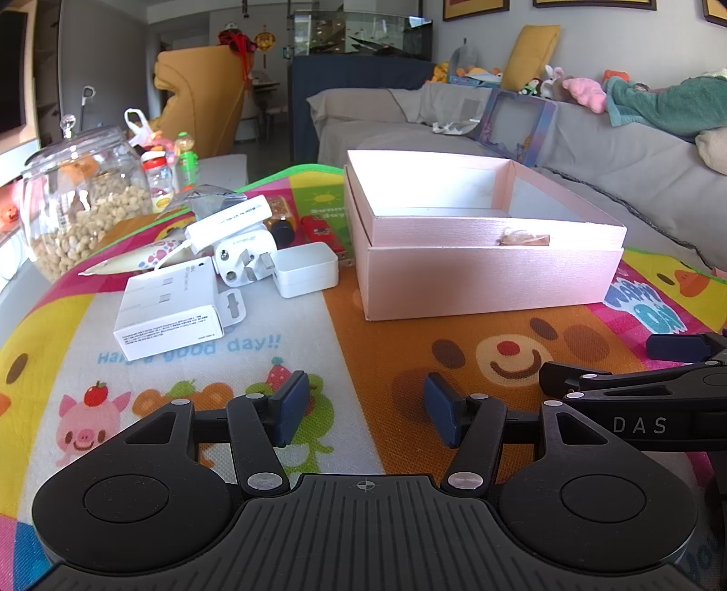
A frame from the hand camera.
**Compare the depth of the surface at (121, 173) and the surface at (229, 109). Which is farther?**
surface at (229, 109)

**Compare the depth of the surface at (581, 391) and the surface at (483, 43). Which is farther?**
surface at (483, 43)

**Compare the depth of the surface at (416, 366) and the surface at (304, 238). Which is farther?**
surface at (304, 238)

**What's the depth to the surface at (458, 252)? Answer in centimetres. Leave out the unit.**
18.8

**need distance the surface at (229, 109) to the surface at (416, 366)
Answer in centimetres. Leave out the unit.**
206.8

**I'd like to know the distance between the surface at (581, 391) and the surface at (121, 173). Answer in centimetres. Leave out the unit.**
66.1

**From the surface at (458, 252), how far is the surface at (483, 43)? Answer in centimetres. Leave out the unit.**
199.7

